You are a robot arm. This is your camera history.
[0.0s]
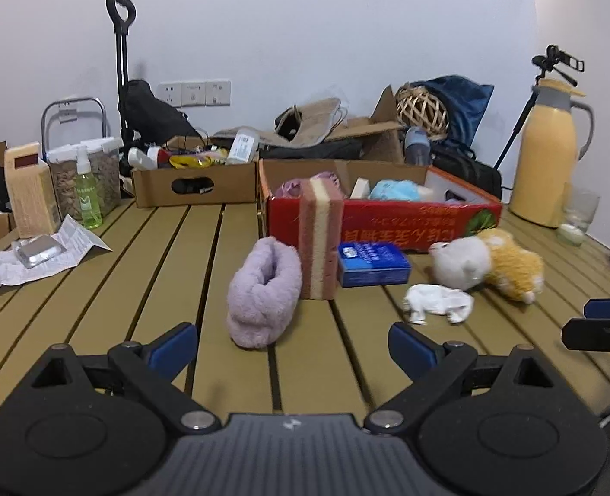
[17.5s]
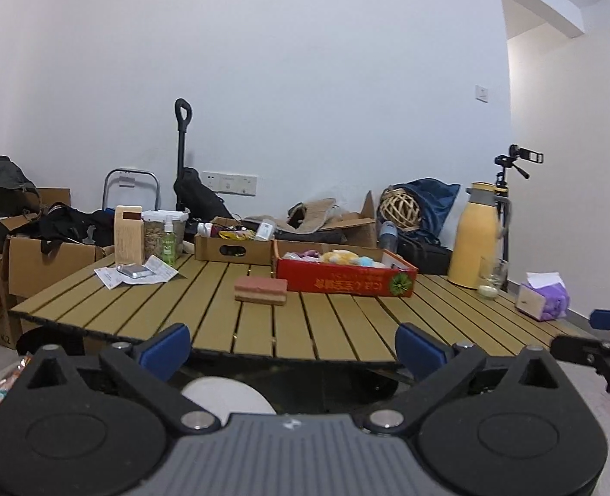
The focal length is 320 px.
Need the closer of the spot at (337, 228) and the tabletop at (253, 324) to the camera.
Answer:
the tabletop at (253, 324)
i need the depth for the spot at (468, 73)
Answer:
141.9 cm
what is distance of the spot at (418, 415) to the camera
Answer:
6.2 cm
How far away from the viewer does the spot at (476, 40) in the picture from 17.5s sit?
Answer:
138.4 cm
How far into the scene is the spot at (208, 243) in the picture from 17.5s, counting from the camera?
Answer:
84.3 cm
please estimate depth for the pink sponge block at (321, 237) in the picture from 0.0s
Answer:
26.7 cm
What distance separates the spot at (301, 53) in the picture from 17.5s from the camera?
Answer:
132.0 cm
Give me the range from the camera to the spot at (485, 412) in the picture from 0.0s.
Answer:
5.6 cm
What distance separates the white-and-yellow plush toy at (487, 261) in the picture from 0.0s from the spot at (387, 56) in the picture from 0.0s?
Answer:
99.1 cm
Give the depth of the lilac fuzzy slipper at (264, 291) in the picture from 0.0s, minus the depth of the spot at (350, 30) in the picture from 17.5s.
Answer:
-110.4 cm
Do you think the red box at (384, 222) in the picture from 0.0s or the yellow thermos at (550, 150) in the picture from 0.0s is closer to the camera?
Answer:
the red box
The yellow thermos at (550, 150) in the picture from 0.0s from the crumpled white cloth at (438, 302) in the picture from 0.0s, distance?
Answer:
48.0 cm
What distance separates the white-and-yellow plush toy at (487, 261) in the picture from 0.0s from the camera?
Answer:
30.3 cm
